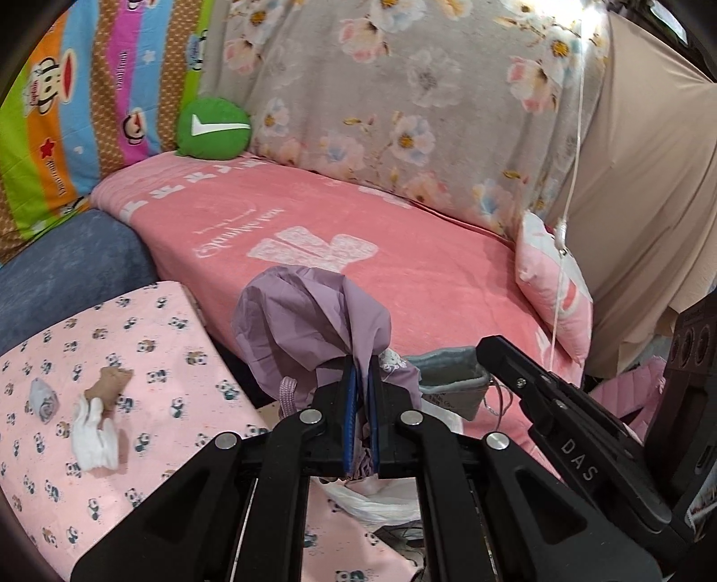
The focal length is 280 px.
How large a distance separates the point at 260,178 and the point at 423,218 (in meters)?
0.583

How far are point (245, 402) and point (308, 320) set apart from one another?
28.7cm

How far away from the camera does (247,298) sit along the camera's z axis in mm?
147

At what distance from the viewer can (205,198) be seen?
26.17 inches

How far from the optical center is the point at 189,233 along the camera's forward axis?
52.9 cm

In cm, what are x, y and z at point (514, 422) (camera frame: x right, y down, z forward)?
(26.6, 22.9, 39.8)

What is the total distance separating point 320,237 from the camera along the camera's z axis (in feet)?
2.108

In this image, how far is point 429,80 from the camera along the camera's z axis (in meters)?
0.664

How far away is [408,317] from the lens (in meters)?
0.513

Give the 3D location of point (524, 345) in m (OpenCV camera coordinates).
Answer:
(0.353, 0.115, 0.532)

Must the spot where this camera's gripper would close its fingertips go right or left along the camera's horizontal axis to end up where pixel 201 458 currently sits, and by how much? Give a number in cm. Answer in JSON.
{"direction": "left", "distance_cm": 4.4}

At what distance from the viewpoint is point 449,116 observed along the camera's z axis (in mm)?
718

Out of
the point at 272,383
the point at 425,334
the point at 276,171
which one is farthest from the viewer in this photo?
the point at 276,171

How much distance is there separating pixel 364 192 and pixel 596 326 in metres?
1.092

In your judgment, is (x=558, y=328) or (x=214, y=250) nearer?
(x=214, y=250)

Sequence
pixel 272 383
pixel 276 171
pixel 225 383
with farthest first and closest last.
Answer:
1. pixel 276 171
2. pixel 225 383
3. pixel 272 383

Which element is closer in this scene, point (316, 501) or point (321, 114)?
point (316, 501)

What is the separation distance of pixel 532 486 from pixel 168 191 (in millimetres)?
960

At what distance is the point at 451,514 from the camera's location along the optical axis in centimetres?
4.2

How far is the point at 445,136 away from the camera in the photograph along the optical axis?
2.507 feet

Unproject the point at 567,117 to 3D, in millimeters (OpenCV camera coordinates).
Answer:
(617, -535, 537)

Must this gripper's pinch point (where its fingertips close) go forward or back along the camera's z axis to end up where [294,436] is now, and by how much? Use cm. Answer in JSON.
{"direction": "back", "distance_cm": 6.3}

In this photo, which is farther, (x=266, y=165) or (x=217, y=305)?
(x=266, y=165)

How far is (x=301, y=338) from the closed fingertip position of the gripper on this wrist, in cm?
3.4

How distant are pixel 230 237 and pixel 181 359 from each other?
302 mm

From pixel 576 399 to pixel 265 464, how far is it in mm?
173

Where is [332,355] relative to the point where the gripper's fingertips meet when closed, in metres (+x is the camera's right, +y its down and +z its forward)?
(-0.016, -0.005, 0.001)
